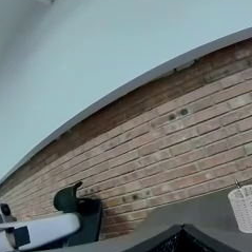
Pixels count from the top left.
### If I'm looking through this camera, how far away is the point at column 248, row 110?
60 centimeters.

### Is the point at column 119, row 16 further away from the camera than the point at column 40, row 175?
No.

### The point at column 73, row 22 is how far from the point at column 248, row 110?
132 centimeters.

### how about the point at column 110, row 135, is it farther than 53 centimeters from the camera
Yes.

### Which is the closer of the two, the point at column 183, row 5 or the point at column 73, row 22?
The point at column 183, row 5.

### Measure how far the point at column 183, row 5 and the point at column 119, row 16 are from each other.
39 centimeters.

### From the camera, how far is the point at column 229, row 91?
66 centimeters.

